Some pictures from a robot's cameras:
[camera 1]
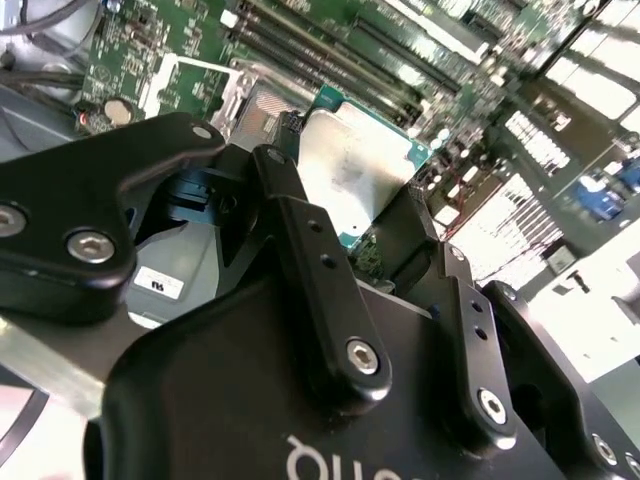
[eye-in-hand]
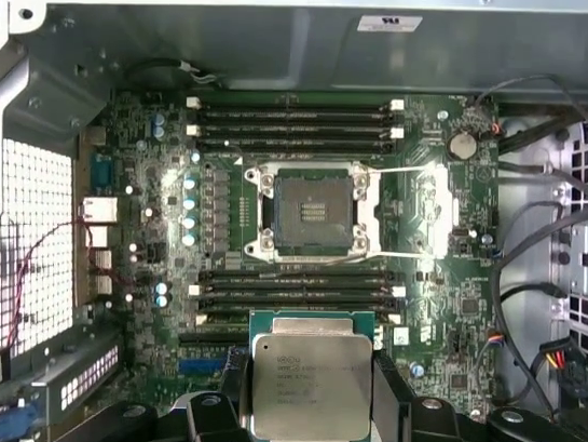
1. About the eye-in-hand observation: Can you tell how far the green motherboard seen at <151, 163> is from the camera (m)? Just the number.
0.321
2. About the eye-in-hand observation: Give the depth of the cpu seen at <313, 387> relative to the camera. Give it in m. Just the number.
0.149
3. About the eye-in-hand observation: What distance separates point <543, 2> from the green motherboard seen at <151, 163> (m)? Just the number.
0.260
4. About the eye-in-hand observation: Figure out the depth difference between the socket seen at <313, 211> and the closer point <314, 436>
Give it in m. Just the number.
0.174
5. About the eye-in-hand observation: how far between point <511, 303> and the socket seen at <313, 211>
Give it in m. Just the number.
0.179
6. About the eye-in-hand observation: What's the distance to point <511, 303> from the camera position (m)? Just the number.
0.345
